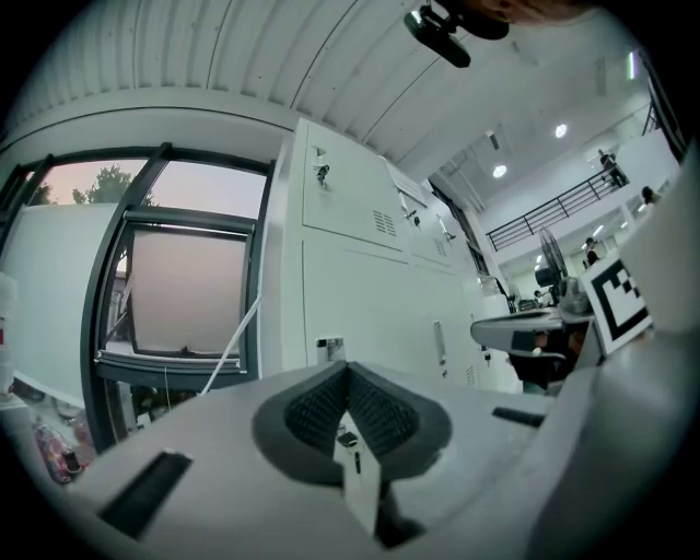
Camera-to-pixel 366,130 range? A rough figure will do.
120 cm
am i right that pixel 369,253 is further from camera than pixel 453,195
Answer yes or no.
no
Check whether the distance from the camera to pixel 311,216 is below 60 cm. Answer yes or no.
yes
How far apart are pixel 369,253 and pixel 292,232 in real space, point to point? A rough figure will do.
15 cm
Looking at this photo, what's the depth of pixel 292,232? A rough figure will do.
24 cm
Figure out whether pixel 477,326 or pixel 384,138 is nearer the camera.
pixel 477,326
